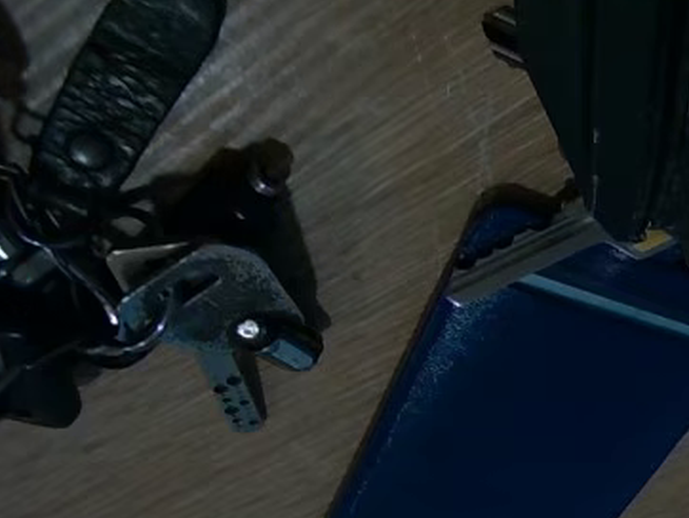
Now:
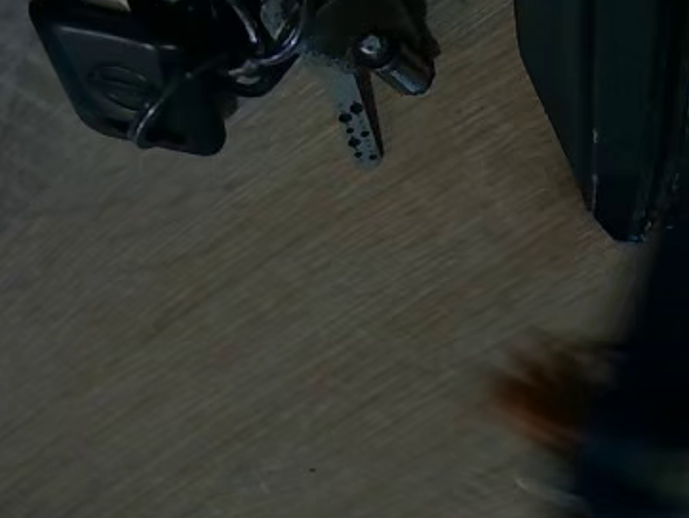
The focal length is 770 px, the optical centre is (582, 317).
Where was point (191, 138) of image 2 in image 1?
[38, 412]
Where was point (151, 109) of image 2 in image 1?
out of view
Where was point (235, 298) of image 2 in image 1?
out of view
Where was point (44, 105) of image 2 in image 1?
out of view
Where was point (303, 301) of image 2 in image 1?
out of view
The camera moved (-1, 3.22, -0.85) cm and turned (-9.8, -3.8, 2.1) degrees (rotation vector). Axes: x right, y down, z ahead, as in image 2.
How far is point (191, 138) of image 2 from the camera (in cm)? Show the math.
In image 1: (38, 412)
Lens distortion: too large to triangulate
Depth by eye ≈ 15.7 cm
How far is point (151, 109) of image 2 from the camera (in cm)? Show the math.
In image 1: out of view, so can't triangulate
Depth by eye ≈ 14.9 cm
